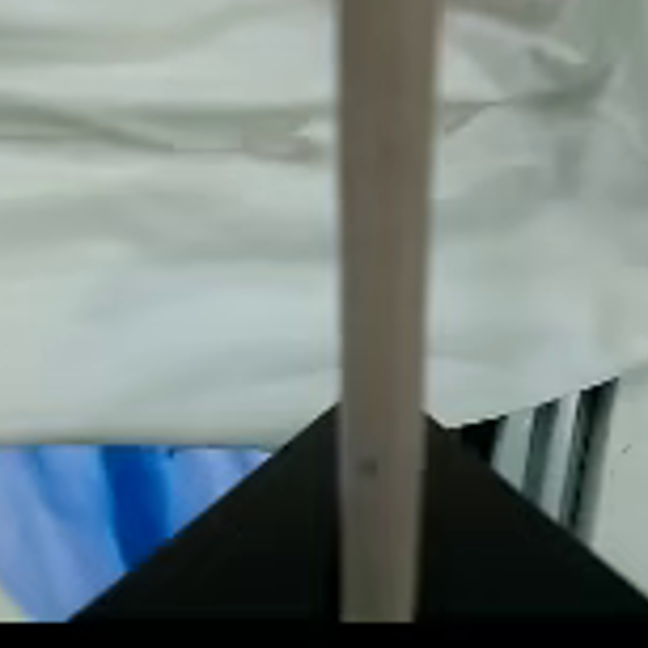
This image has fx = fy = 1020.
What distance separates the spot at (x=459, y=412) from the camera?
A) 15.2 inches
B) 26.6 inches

A)

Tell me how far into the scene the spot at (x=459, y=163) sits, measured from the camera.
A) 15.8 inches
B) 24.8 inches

A)

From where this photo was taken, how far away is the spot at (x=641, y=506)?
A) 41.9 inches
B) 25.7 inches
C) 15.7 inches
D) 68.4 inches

C)

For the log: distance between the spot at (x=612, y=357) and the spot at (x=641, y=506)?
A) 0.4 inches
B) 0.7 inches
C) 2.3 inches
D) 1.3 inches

C)

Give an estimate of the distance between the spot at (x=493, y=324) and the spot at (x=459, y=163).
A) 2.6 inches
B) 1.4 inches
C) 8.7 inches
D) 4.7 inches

A)

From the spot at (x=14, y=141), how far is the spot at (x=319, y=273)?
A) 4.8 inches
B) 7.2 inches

A)

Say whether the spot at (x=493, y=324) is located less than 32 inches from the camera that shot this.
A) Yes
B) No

A)

